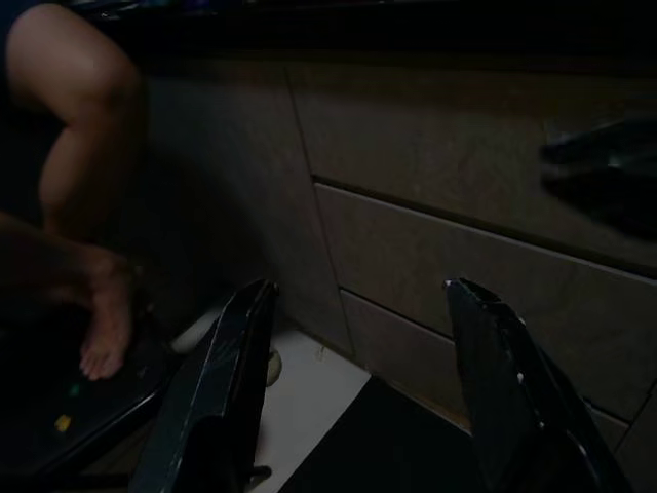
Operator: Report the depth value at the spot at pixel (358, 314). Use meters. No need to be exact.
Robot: 0.79
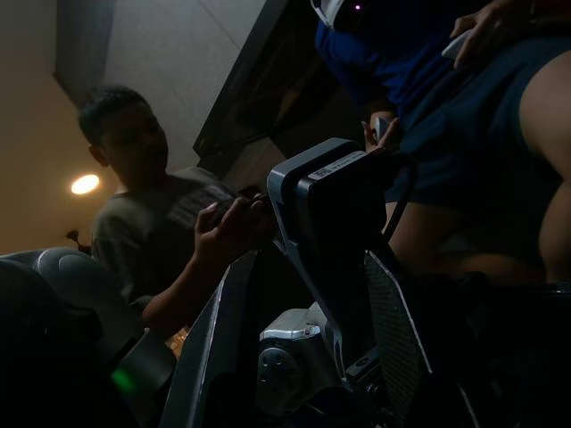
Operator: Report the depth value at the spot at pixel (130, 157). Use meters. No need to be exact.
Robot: 0.91
